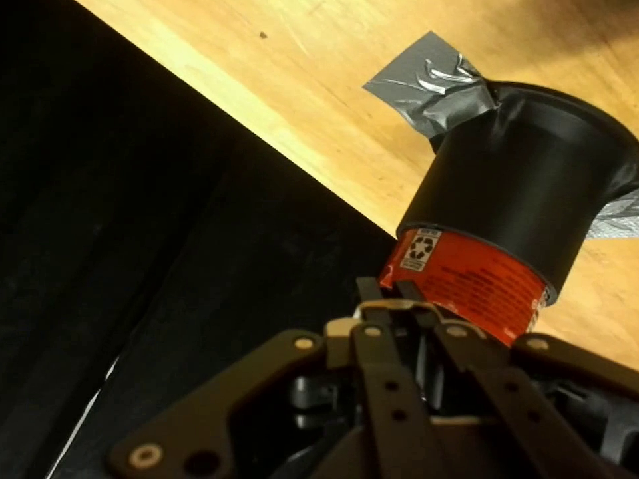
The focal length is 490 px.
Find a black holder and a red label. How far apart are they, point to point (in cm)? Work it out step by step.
Black holder: at (514, 173), depth ~ 20.6 cm
Red label: at (467, 282), depth ~ 19.5 cm
Difference across the image ~ 5.1 cm
Depth difference = 20.6 - 19.5 = 1.1 cm
Total distance = sqrt(difference across the image**2 + depth difference**2) = sqrt(5.1**2 + 1.1**2) = 5.2 cm
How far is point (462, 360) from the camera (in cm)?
11.2
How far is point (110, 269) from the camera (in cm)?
62.0
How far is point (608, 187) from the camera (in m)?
0.22
